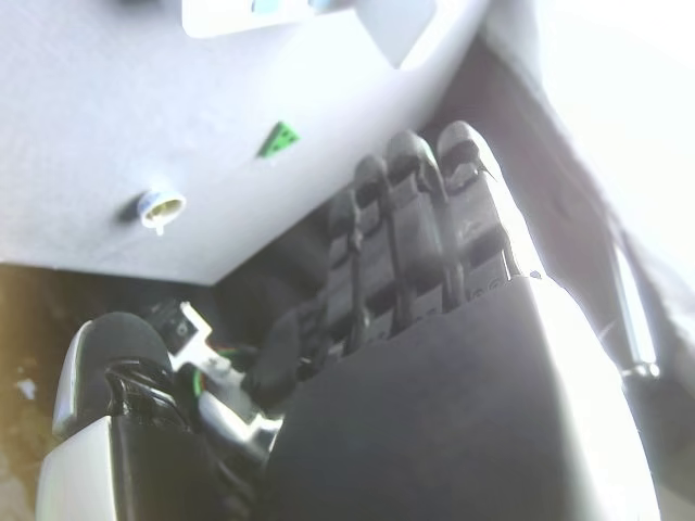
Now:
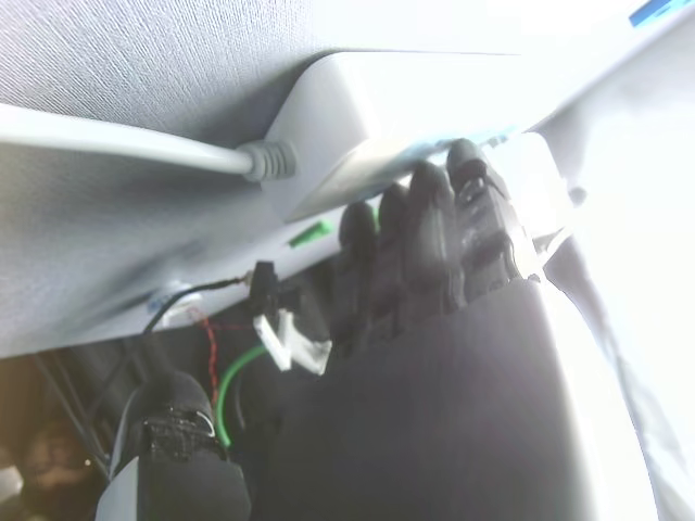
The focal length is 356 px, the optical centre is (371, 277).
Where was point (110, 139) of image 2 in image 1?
out of view
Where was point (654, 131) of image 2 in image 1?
out of view
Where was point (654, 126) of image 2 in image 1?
out of view
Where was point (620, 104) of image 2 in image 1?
out of view
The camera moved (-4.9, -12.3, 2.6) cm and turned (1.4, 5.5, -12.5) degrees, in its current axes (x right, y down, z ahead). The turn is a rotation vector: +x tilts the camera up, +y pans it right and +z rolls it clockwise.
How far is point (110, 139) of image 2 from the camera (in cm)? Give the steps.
Same point in image 1: out of view, so can't triangulate
Depth by eye: about 8.3 cm
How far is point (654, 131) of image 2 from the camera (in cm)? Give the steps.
Same point in image 1: out of view, so can't triangulate
Depth by eye: about 42.0 cm
